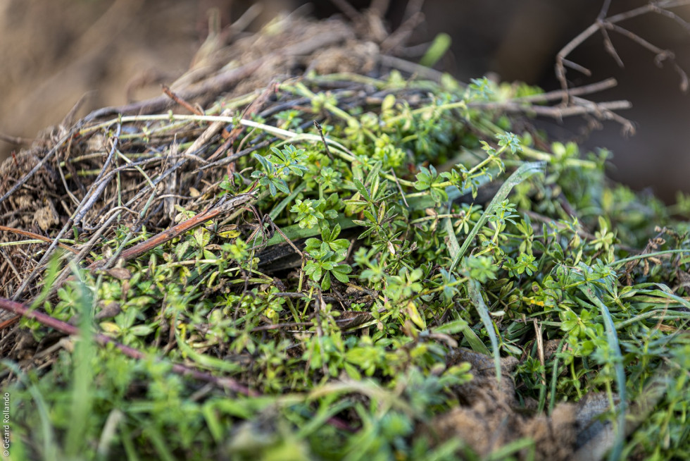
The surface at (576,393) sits 200mm from the camera.
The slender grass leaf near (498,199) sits 225mm from the camera.
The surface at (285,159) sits 216mm from the camera.
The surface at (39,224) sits 236mm from the camera.
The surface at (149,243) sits 208mm from the camera.
